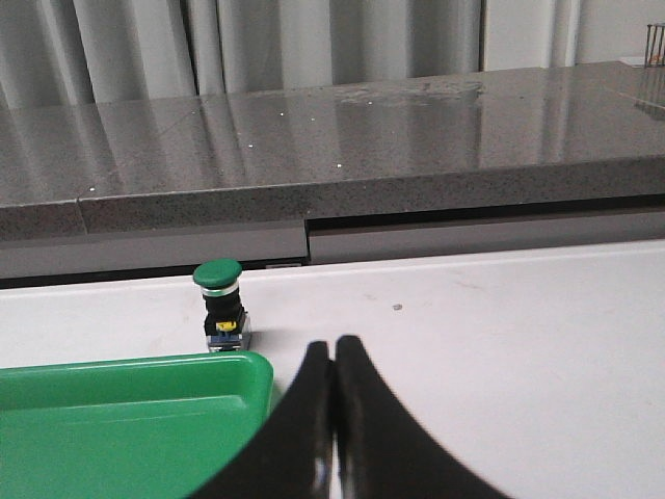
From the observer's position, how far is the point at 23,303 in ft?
1.773

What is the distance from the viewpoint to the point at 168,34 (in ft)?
3.411

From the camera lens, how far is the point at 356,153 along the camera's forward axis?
59.9cm

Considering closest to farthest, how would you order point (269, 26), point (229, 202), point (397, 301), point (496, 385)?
point (496, 385), point (397, 301), point (229, 202), point (269, 26)

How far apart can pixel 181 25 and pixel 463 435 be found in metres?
0.986

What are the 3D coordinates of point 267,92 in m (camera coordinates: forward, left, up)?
(1.095, 0.132, 0.310)

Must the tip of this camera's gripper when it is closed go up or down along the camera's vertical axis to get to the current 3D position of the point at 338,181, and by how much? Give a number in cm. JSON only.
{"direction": "up", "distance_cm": 8.8}

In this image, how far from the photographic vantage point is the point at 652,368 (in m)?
0.378

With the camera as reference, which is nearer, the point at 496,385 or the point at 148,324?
the point at 496,385

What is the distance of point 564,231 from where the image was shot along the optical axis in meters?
0.553

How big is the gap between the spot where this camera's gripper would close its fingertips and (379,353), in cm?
31.0

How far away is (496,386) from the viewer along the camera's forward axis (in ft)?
1.228

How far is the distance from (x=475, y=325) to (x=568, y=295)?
101 millimetres

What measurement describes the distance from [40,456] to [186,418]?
0.096 meters

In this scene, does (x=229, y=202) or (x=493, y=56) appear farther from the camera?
(x=493, y=56)

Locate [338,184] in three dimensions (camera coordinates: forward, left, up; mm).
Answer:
(513, -9, 53)

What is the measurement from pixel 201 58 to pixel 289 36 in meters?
0.192

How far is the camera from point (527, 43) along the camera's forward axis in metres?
1.078

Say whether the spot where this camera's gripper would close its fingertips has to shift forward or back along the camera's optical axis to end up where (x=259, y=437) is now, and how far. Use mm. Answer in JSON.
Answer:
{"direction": "back", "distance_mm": 41}

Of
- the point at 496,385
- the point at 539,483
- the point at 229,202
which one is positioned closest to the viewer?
the point at 539,483

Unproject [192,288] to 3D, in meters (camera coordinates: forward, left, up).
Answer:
(0.540, 0.144, -0.054)

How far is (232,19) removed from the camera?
1.035m

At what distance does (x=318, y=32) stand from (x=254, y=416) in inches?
35.28

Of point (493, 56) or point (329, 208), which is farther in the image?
point (493, 56)

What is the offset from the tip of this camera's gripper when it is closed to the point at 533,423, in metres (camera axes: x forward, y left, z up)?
(0.224, -0.132, -0.091)

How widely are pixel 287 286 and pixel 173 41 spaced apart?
73.7 cm

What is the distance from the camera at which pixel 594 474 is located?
303 mm
